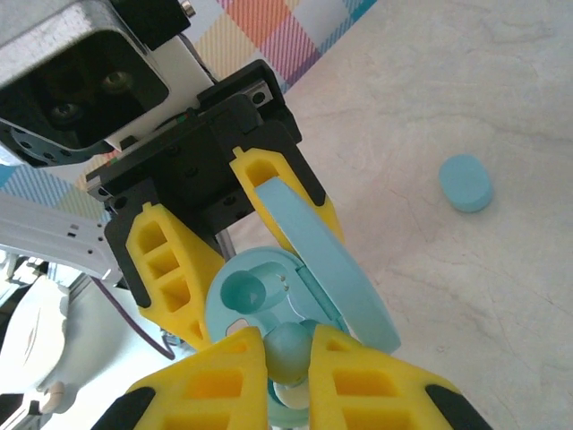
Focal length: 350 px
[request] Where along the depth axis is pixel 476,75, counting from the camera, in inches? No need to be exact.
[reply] 16 inches
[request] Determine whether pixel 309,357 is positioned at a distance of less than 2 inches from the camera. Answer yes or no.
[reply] no
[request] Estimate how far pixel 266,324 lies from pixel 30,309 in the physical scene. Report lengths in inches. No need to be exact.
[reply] 36 inches
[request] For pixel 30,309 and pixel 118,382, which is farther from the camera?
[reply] pixel 30,309
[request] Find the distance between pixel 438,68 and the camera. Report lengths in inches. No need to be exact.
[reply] 18 inches
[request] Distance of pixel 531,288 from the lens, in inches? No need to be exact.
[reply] 11 inches
